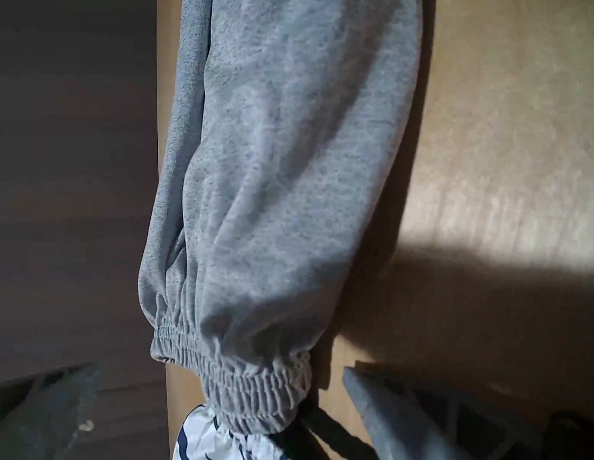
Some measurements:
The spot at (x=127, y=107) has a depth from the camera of 0.77 metres.
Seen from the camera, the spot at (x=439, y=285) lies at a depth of 0.10 metres.
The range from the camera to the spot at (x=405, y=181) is 0.10 metres.
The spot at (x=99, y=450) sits 0.87 metres from the camera.
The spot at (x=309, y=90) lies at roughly 0.09 metres from the camera.
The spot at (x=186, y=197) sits 0.17 metres from the camera.
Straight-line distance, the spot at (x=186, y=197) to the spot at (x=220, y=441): 0.12 metres.
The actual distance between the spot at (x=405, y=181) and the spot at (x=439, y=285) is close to 0.03 metres.
